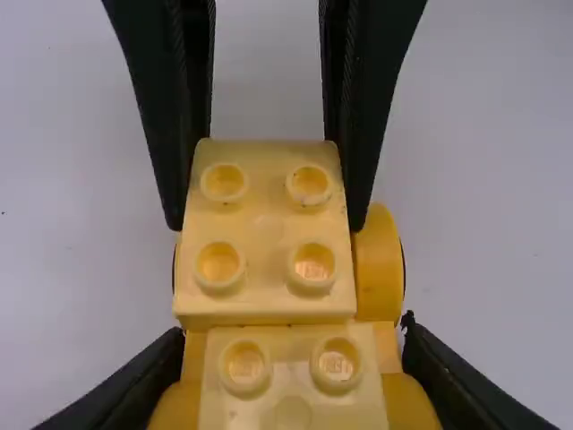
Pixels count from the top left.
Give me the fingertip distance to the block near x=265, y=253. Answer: It's 1.6 in.
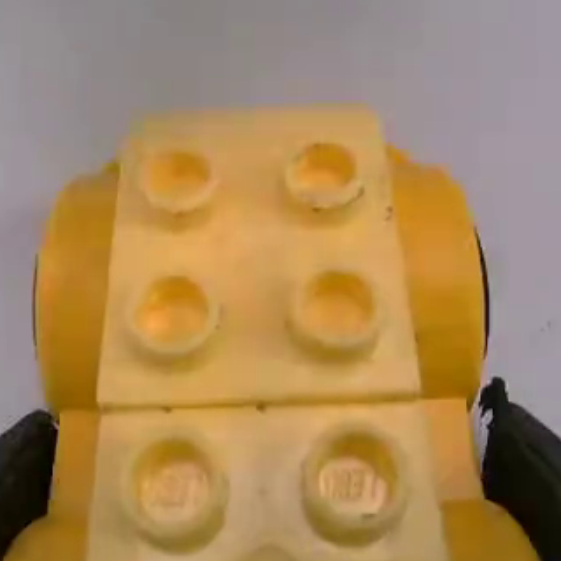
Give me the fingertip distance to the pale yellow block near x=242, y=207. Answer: It's 1.6 in.
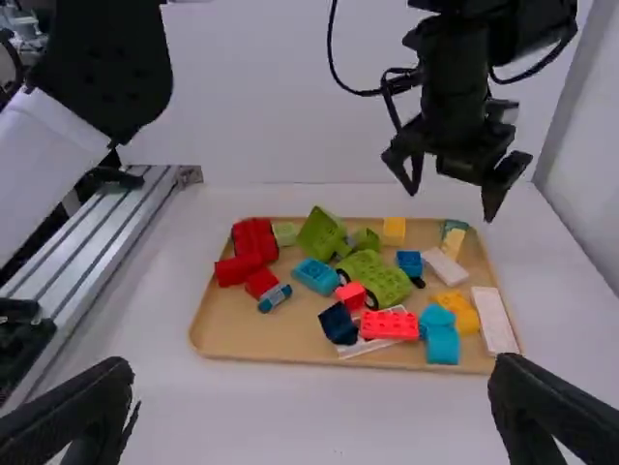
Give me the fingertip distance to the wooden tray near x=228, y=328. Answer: It's 15.3 in.
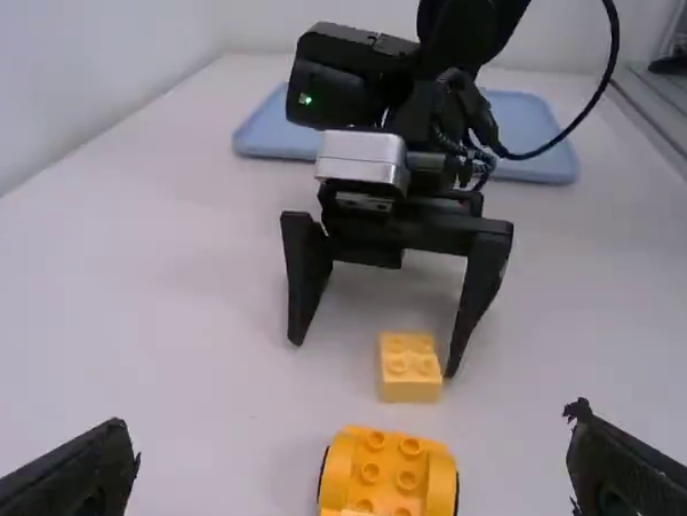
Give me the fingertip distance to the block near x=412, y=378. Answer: It's 6.0 in.
